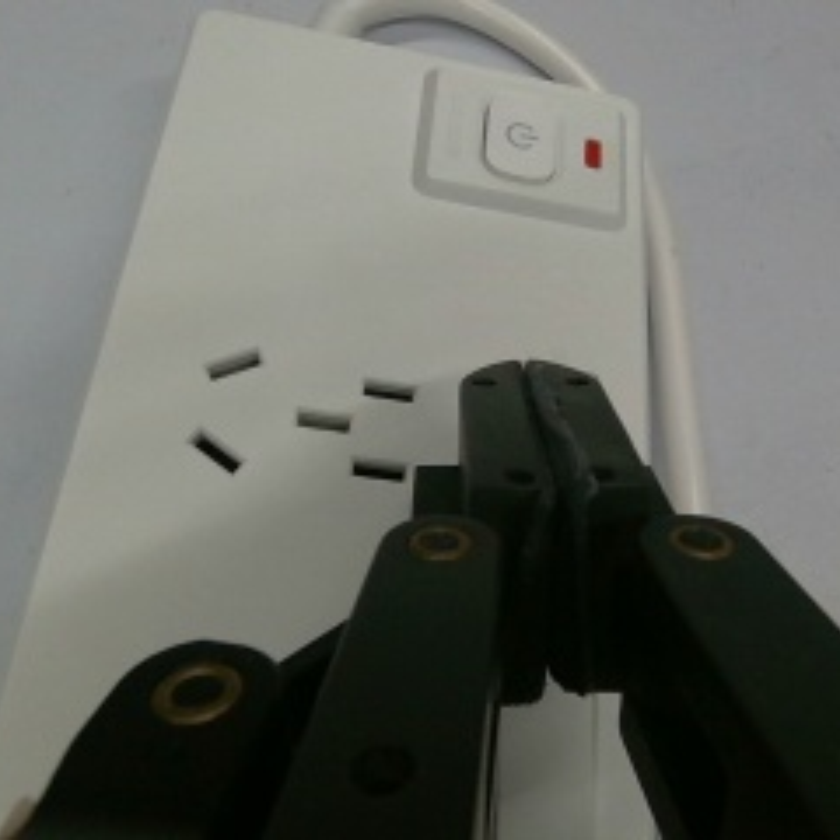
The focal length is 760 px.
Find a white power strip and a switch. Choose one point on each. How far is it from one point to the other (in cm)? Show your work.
White power strip: pixel (386, 239), depth ≈ 12.5 cm
Switch: pixel (519, 141), depth ≈ 13.4 cm
Gap in the image plane ≈ 3.0 cm
Depth gap = 13.4 − 12.5 = 0.9 cm
Total distance = √(gap in the image plane² + depth gap²) = √(3.0² + 0.9²) = 3.1 cm
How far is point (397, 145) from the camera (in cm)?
13.3
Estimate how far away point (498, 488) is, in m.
0.078
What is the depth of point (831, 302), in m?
0.170
